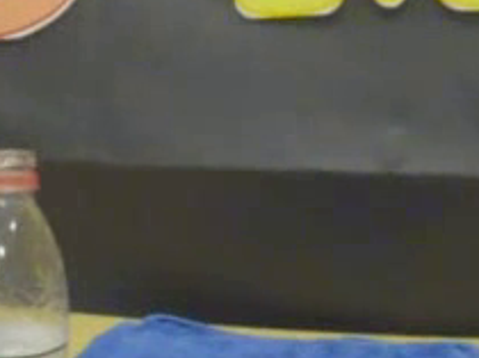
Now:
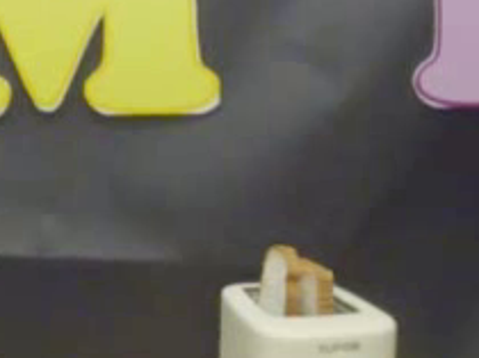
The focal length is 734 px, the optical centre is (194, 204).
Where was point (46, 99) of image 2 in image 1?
out of view
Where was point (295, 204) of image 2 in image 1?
out of view
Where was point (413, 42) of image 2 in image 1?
out of view
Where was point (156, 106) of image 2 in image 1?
out of view
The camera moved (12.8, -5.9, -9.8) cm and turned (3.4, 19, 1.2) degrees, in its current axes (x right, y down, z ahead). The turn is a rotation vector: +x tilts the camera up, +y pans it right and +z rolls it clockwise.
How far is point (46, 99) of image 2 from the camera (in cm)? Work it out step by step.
Match in image 1: out of view, so can't triangulate
Depth ≈ 83.2 cm
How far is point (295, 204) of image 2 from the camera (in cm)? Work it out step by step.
Match in image 1: out of view, so can't triangulate
Depth ≈ 79.2 cm
